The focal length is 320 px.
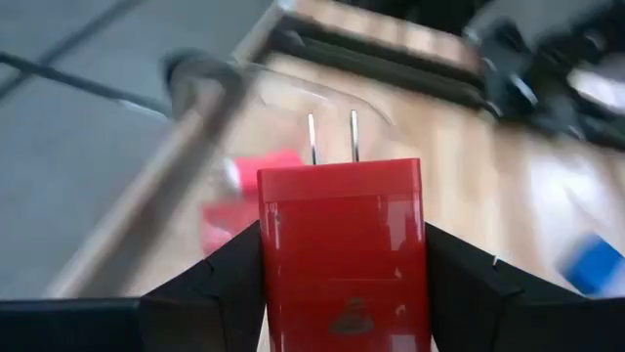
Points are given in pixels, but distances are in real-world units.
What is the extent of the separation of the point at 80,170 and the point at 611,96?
137.4cm

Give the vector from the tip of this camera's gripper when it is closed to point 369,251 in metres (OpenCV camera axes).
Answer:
(0.004, 0.000, -0.027)

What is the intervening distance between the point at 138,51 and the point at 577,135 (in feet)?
5.598

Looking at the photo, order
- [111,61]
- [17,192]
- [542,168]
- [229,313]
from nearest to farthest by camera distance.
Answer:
[229,313] → [542,168] → [17,192] → [111,61]

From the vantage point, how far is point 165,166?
0.306 meters

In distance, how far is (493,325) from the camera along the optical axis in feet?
0.204

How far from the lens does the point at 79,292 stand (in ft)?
0.764

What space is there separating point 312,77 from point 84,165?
1004 millimetres

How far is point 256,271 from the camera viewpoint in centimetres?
8.1

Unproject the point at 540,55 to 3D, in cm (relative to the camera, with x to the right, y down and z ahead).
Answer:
(28.4, -15.5, 39.3)

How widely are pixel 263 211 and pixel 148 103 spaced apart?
1.437m

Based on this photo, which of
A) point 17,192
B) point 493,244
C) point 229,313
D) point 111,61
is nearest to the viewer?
point 229,313

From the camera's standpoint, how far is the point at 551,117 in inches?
16.75

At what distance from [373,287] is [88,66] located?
1.747 metres

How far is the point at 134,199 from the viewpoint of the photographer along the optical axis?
0.926 feet

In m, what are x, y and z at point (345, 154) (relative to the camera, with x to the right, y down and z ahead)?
(0.035, -0.027, 0.363)

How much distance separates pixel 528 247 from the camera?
0.323 metres

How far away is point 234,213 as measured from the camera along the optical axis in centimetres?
28.2

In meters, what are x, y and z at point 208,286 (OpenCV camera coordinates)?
(-0.021, 0.021, 0.062)

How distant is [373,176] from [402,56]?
17.73 inches

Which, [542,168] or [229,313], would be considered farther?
[542,168]

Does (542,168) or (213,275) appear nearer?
(213,275)

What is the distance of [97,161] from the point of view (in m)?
1.079

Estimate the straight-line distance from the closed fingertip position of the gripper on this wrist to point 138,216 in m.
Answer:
0.235

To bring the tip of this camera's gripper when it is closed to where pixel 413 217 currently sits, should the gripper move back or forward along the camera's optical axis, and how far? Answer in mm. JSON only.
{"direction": "back", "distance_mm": 26}

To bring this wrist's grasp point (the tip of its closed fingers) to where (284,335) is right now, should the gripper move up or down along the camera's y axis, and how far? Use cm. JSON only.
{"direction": "down", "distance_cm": 2.2}
